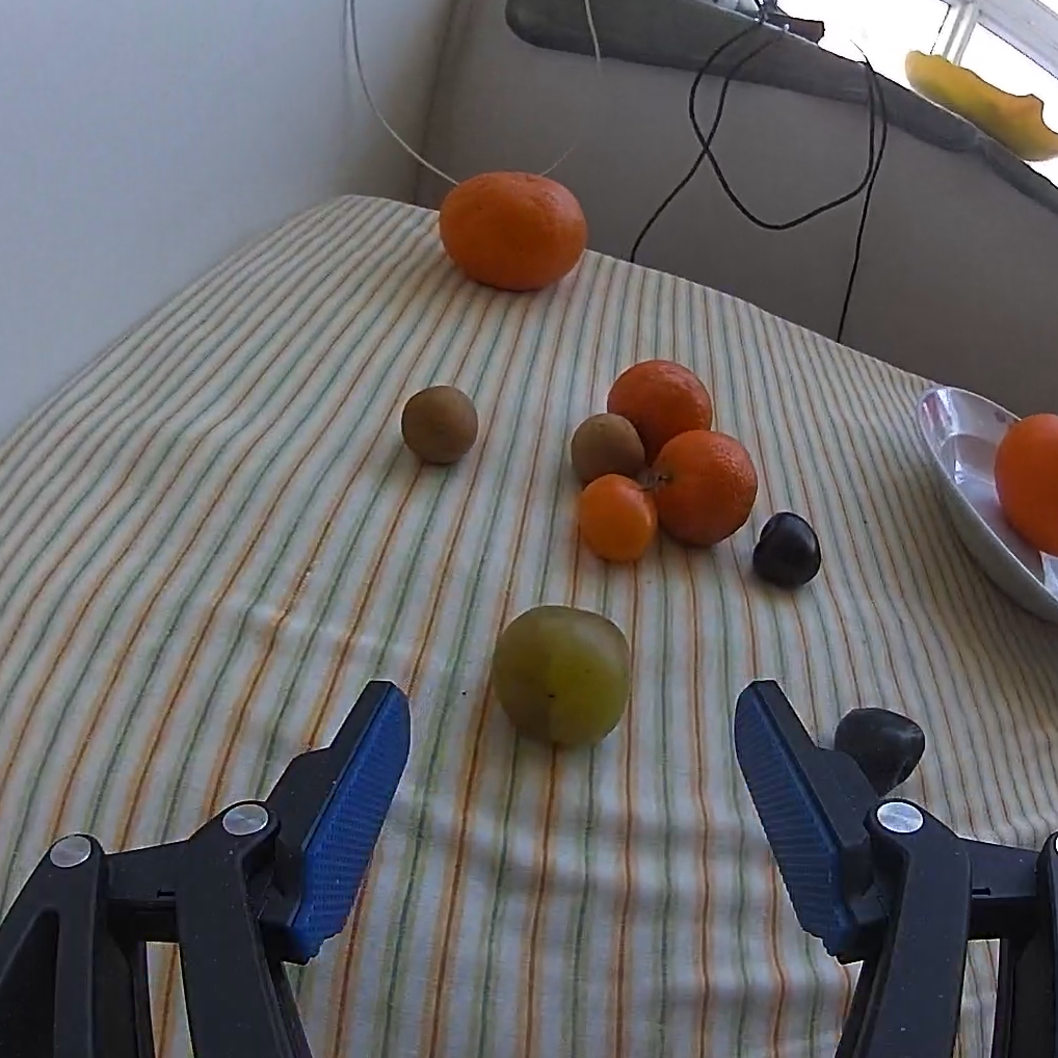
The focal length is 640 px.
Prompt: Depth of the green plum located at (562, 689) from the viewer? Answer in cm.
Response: I'd estimate 13 cm.

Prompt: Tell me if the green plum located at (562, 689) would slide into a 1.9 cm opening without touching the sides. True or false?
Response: false

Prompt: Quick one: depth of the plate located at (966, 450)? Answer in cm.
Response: About 29 cm.

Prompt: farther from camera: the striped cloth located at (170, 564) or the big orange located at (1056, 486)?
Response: The big orange, I'd say.

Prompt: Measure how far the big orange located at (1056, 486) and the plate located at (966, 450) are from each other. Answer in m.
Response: roughly 0.06 m

